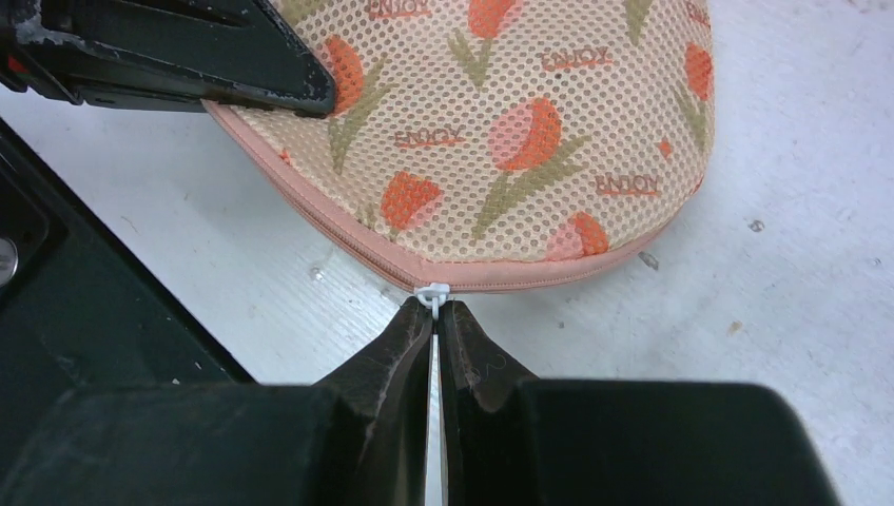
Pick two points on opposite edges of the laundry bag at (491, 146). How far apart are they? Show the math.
Real size ≈ 15.4 cm
Endpoints: (243, 146), (711, 146)
Size in the image = 711 - 243 = 468 px
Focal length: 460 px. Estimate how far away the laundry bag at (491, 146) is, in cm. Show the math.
Depth = focal length × real size / size in the image = 460 × 15.4 / 468 = 15.1 cm
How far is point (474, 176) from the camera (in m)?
0.146
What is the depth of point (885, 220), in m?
0.177
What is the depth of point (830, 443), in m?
0.170
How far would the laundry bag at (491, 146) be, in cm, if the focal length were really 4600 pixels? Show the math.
Depth = focal length × real size / size in the image = 4600 × 15.4 / 468 = 151.4 cm
